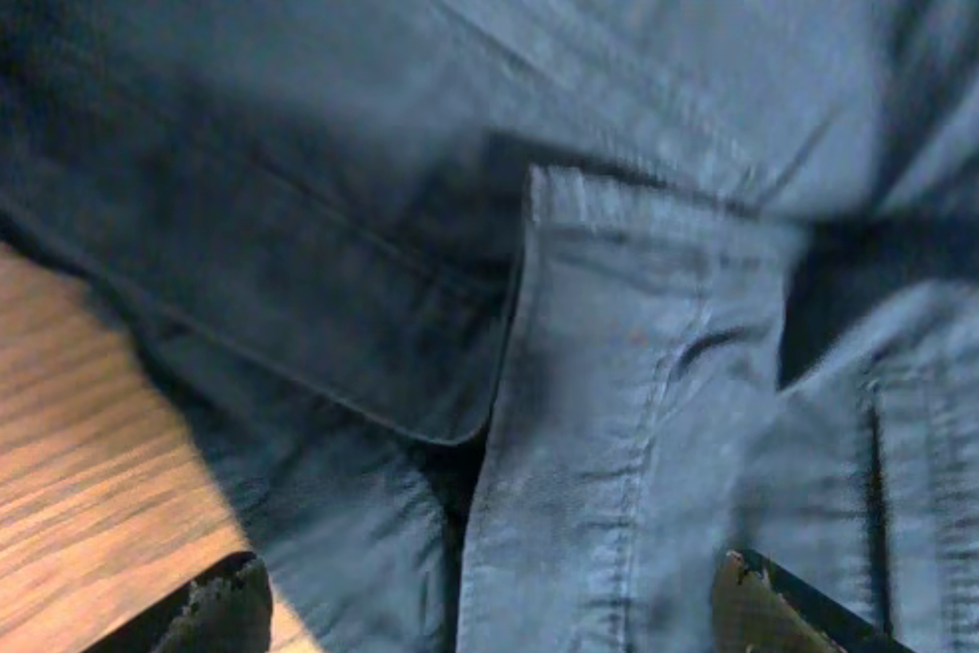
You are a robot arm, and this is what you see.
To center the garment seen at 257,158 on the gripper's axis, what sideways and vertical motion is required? 5.7 centimetres left and 4.7 centimetres up
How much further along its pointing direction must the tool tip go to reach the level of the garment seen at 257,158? around 9.2 centimetres
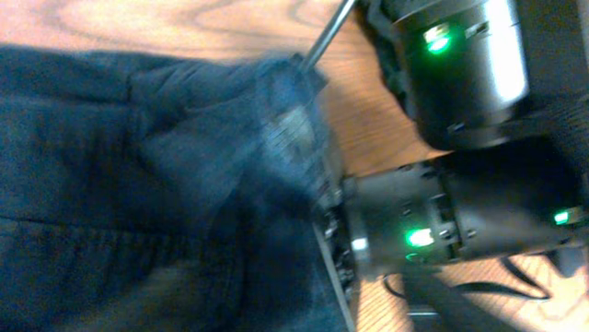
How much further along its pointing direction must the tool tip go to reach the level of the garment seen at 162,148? around 12.3 centimetres
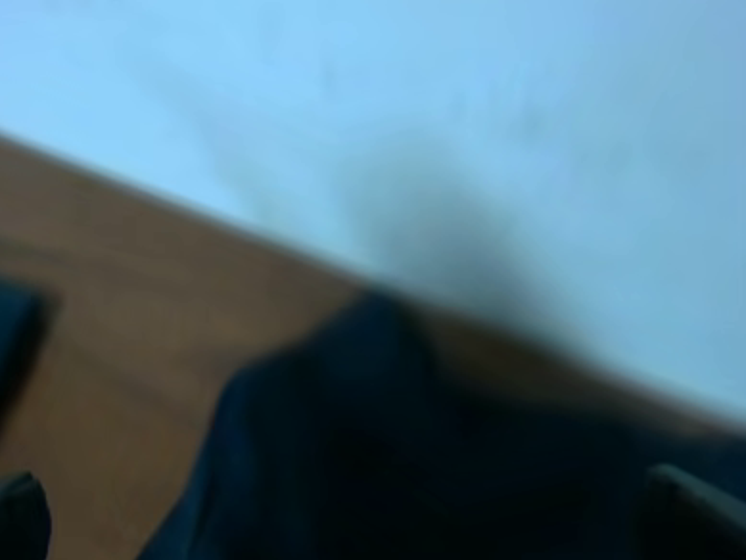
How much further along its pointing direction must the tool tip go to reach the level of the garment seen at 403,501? around 16.4 centimetres
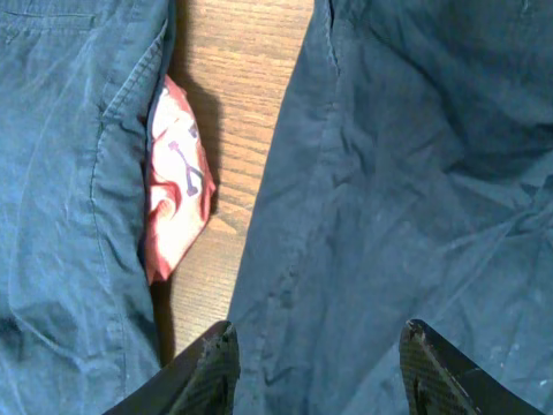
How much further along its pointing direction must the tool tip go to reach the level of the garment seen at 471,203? around 16.8 centimetres
